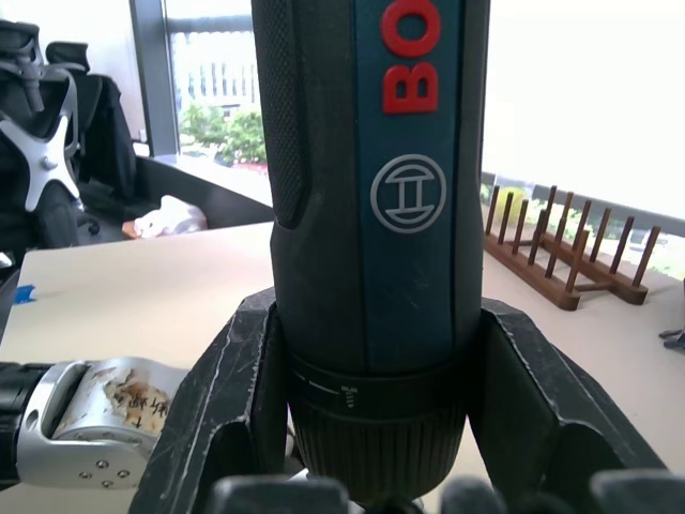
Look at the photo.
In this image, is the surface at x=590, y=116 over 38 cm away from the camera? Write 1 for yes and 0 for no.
1

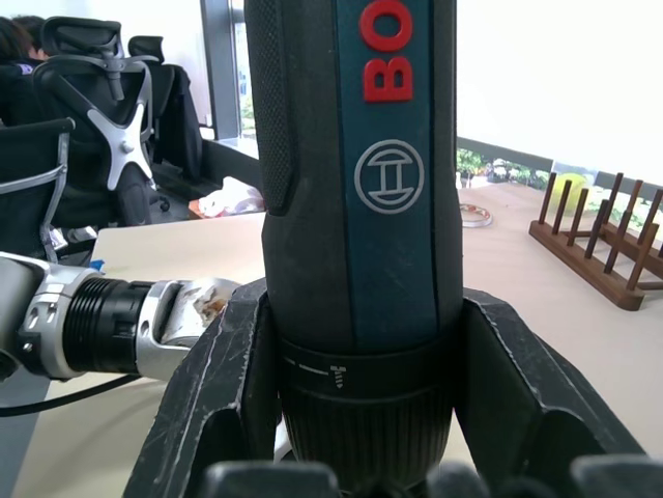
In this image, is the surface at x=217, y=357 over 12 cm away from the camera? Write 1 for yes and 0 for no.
0

